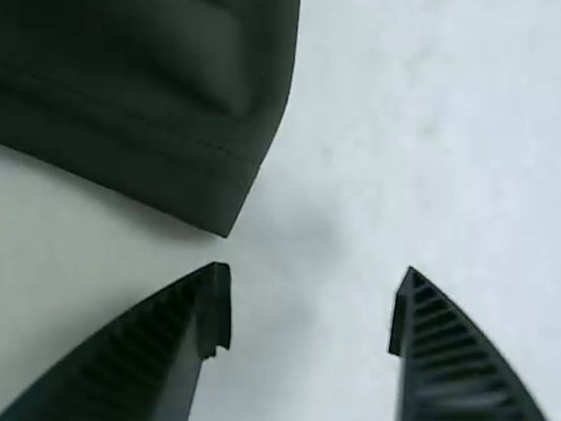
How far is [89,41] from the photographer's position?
0.146 meters

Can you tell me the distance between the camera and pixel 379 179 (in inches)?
6.05

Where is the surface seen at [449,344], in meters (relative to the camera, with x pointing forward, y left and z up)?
(0.099, -0.028, -0.022)

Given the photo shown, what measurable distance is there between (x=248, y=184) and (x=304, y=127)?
2.1 cm

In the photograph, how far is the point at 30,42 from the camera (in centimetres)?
14.6

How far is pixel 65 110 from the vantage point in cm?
14.5

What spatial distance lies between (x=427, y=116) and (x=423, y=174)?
0.61 inches

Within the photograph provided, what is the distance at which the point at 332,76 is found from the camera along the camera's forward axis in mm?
155

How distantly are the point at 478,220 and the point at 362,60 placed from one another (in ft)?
0.171

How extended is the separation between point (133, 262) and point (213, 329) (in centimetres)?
3.4

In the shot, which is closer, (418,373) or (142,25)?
(418,373)

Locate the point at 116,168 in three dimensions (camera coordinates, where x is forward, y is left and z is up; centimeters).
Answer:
(14.5, 4.1, 1.0)

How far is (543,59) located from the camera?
0.530ft

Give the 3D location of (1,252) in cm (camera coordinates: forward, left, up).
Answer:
(14.2, 6.8, -1.0)

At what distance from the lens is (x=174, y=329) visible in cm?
10.5

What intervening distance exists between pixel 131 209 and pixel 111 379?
0.063m

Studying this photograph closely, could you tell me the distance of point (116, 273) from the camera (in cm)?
14.4

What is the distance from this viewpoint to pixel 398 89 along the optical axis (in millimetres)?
156

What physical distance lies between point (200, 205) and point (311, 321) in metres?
0.040

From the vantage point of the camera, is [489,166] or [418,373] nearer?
[418,373]
